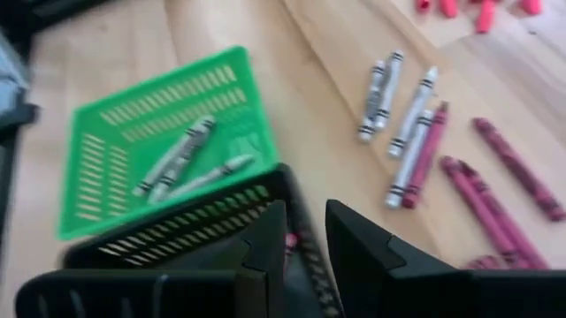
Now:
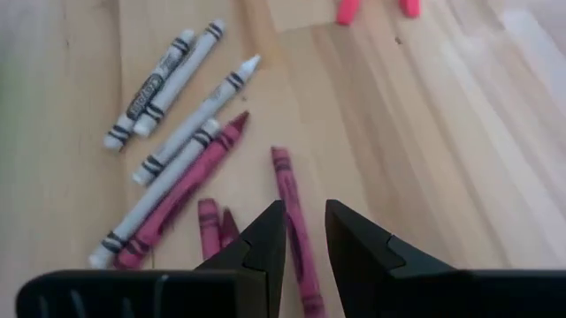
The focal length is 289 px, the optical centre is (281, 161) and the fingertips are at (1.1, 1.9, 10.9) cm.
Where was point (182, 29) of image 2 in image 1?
[374, 61]
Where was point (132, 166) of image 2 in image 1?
[381, 148]
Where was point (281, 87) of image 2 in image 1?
[459, 82]
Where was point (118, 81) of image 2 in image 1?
[343, 102]
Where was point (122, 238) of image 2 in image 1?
[403, 187]
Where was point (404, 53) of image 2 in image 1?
[540, 40]
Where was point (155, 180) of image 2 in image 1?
[405, 151]
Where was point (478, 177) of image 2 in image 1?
out of view
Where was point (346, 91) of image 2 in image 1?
[508, 74]
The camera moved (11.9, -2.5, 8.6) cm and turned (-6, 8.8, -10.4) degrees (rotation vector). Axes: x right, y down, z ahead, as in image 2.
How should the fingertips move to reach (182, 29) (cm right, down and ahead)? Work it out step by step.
Same point in image 1: (374, 61)
Lens distortion: small
Corrected for the turn = (374, 61) rotated by (6, -8.8, 10.4) degrees = (349, 46)
Disparity in x = 349 - 182 = 167 px
Pixels from centre = 349 - 281 = 68 px
Depth = (focal length * move right - pixels from centre * move ahead) / disparity = (289 * 11.9 - 68 * 8.6) / 167 = (3439.1 - 584.8) / 167 = 2854.3 / 167 = 17.1 cm
Right of the camera = (x - centre x) * depth / focal length = (182 - 281) * 17.1 / 289 = -5.9 cm
Down from the camera = (y - centre y) * depth / focal length = (29 - 161) * 17.1 / 289 = -7.8 cm
From the fingertips = (right, down, depth) - fingertips = (-5.9, -7.8, 17.1) - (1.1, 1.9, 10.9) = (-7.0, -9.7, 6.2) cm
Is that point where the fingertips would close? no
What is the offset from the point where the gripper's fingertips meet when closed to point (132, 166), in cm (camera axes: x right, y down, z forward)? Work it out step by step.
Same point in image 1: (381, 148)
Lens distortion: small
Corrected for the turn = (381, 148) rotated by (6, -8.8, 10.4) degrees = (338, 132)
Disparity in x = 338 - 132 = 206 px
Pixels from centre = 338 - 281 = 57 px
Depth = (focal length * move right - pixels from centre * move ahead) / disparity = (289 * 11.9 - 57 * 8.6) / 206 = (3439.1 - 490.2) / 206 = 2948.9 / 206 = 14.3 cm
Right of the camera = (x - centre x) * depth / focal length = (132 - 281) * 14.3 / 289 = -7.4 cm
Down from the camera = (y - centre y) * depth / focal length = (166 - 161) * 14.3 / 289 = 0.2 cm
From the fingertips = (right, down, depth) - fingertips = (-7.4, 0.2, 14.3) - (1.1, 1.9, 10.9) = (-8.5, -1.7, 3.4) cm
Is that point where the fingertips would close? no
